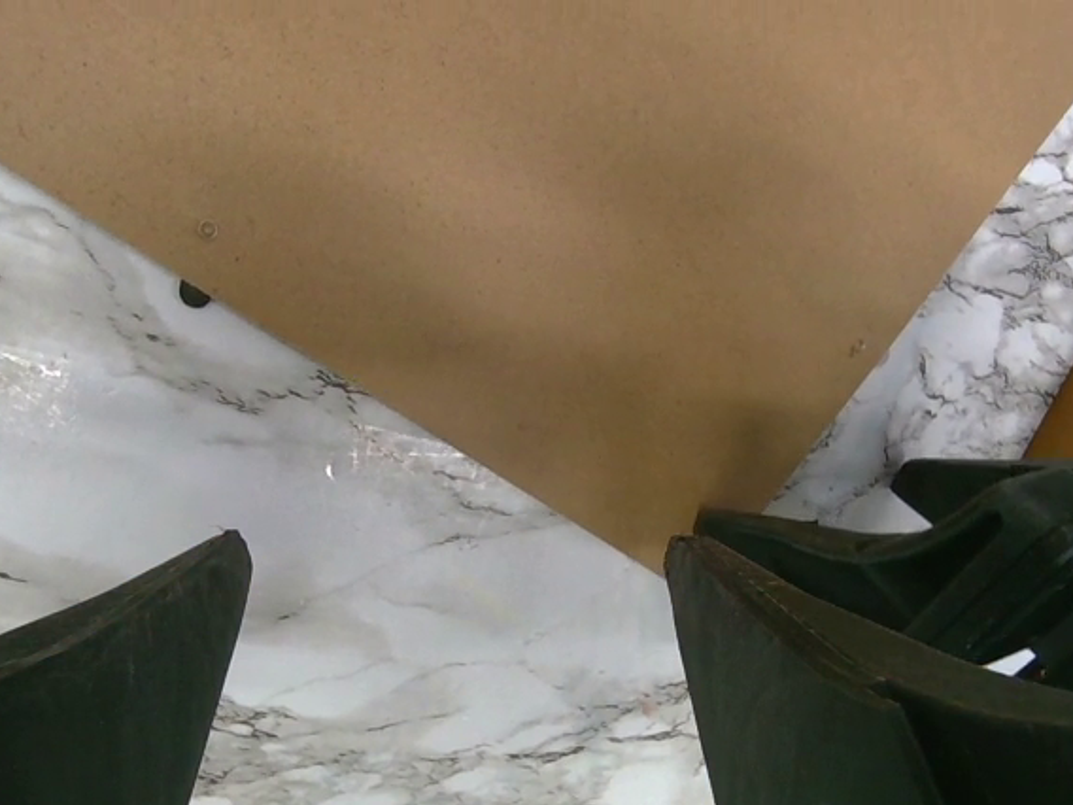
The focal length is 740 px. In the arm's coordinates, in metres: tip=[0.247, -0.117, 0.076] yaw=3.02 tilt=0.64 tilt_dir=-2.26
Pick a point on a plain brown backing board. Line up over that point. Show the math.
Plain brown backing board: at (616, 240)
Where the gripper would land: (385, 456)
Offset right in the picture ≈ 0.068 m
Offset up in the picture ≈ 0.056 m
Picture right, in the arm's axes = (cos(yaw), sin(yaw)) = (cos(3.02), sin(3.02)) = (-0.993, 0.121)
Picture up, in the arm's axes = (-sin(yaw), cos(yaw)) = (-0.121, -0.993)
Move = offset right · picture right + offset up · picture up = 0.068 · (-0.993, 0.121) + 0.056 · (-0.121, -0.993) = (-0.074, -0.047) m
Goal = tip + move = (0.247, -0.117) + (-0.074, -0.047) = (0.173, -0.164) m
Distance to move = √((-0.074)² + (-0.047)²) = 0.088 m
Lined up to begin with (within 0.02 m)? 0.088 ≥ 0.02, so no
